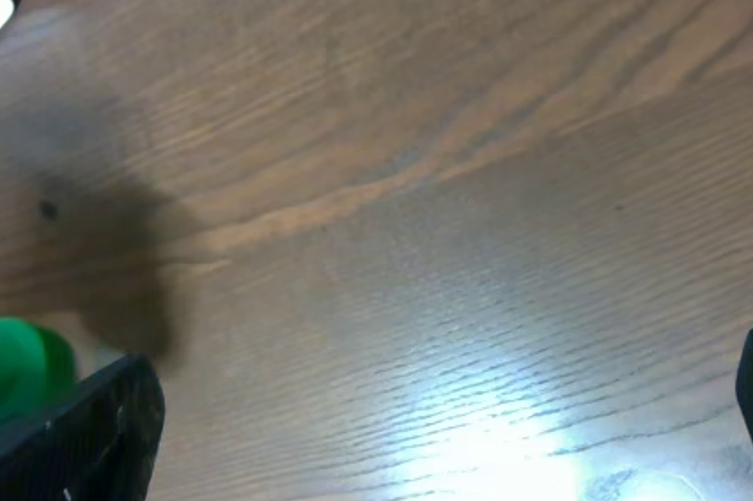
Which way should I jog the tool to line it up with the green lid at <4, 369>, left or right? It's left for the green lid at <4, 369>.
Question for the scene: gripper goes 70 mm ahead in its facing direction — is the green lid at <4, 369> still beyond it? yes
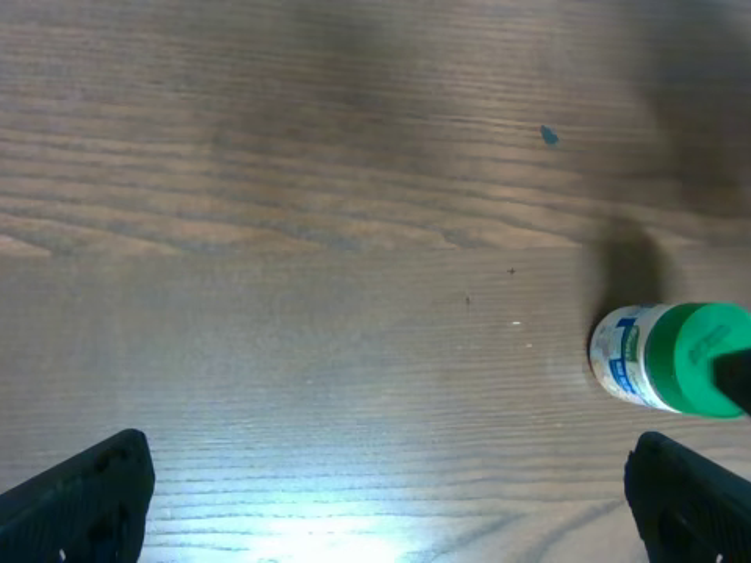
Which way should I jog the tool to line it up with the green lid at <703, 330>, left or right? It's right for the green lid at <703, 330>.
Question for the scene: gripper goes 70 mm ahead in its facing direction — is the green lid at <703, 330> still beyond it? yes
